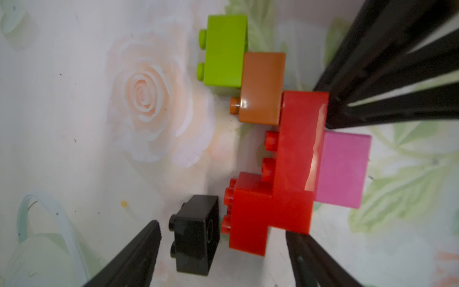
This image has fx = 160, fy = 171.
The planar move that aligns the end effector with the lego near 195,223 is 2 cm to the left and 0 cm up.
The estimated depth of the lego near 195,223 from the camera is 10 cm.
